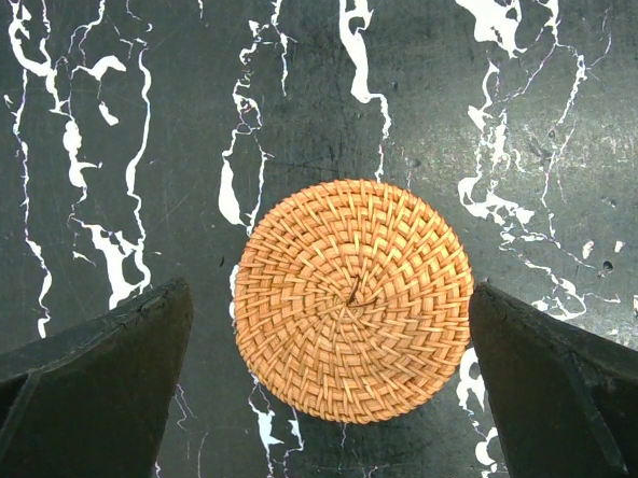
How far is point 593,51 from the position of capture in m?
0.17

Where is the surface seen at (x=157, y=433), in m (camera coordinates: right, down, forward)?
(-0.042, 0.051, 0.124)

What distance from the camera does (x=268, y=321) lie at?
7.51 inches

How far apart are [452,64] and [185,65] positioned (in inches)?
4.31

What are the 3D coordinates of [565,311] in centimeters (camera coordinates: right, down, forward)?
(9.7, 2.9, 18.0)

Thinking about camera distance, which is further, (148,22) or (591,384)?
(148,22)

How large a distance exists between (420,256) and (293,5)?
11.4cm

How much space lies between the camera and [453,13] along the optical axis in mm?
179

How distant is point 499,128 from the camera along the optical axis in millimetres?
179

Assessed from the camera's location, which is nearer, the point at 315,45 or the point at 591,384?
the point at 591,384

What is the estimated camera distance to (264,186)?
194mm

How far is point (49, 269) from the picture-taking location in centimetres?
21.1

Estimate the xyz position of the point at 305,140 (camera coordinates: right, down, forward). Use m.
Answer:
(-0.005, -0.040, 0.191)

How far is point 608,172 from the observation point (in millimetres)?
174

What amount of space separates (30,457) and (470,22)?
0.19m

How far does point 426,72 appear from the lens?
0.18 meters

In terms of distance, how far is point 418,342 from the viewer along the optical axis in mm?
183

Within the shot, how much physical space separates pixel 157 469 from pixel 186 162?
13.7 cm

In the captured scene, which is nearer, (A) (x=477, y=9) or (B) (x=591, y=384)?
(B) (x=591, y=384)

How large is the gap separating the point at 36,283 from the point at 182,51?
0.12m

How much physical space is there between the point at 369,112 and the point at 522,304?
10.2cm
